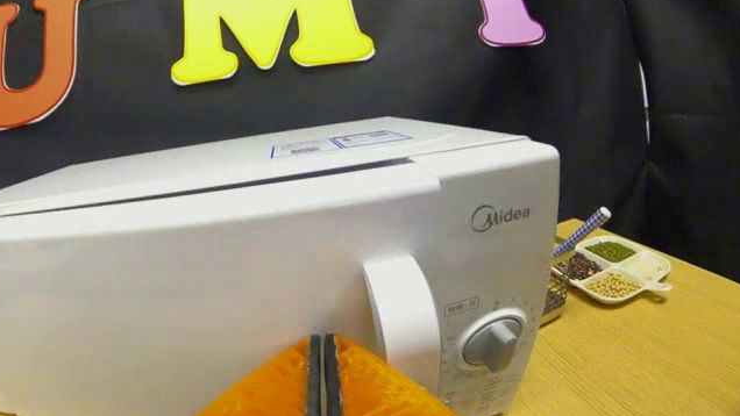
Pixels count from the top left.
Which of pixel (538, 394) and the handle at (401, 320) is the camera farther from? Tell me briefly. I think pixel (538, 394).
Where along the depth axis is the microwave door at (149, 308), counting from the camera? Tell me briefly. It's roughly 12.7 cm from the lens.
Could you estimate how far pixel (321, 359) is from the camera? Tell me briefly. 12.6 cm or so.
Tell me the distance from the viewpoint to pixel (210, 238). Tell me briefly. 12.4 cm from the camera.
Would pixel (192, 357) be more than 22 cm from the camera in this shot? no
